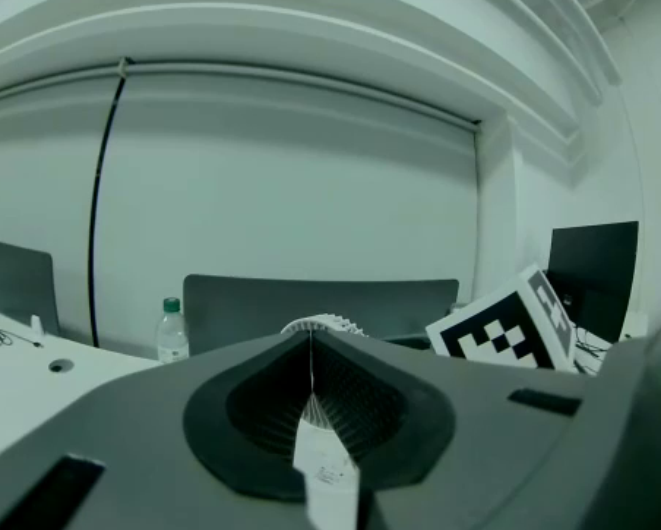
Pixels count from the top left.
* **depth order the surface at (198, 305) vs the surface at (129, 273) - farther:** The surface at (129, 273)
* **the surface at (414, 281) depth value:** 64.5 cm
* **the surface at (486, 316) distance from the surface at (158, 122):** 102.8 cm
* **the surface at (129, 273)–the surface at (481, 120) distance:** 181.5 cm
